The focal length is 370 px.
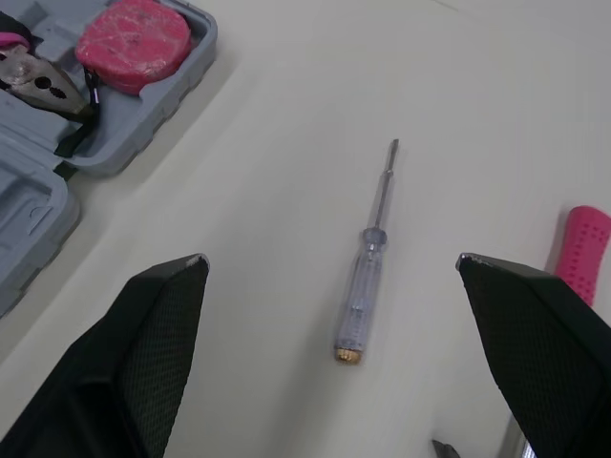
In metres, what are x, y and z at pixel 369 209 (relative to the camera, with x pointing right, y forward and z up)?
(0.035, 0.212, 0.013)

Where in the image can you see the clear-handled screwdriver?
(365, 277)

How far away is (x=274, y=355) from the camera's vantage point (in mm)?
182

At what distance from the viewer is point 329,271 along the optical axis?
0.20 metres

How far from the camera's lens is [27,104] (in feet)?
0.62

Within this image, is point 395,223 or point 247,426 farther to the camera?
point 395,223

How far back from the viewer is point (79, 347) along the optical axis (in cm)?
6.0

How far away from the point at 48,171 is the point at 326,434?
18.1 centimetres

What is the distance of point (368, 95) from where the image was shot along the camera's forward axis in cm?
23.9

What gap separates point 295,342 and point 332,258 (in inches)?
1.88

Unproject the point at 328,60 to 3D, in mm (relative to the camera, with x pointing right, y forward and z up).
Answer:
(14, 244, 113)

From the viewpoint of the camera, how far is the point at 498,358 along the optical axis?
8.3 cm

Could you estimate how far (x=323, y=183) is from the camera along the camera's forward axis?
215mm

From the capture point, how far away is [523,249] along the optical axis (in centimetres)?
21.4

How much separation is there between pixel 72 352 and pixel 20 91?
0.651 ft

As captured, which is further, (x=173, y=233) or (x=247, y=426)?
(x=173, y=233)

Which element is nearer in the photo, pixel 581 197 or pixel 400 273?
pixel 400 273

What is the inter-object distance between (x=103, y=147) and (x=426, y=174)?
0.583 ft
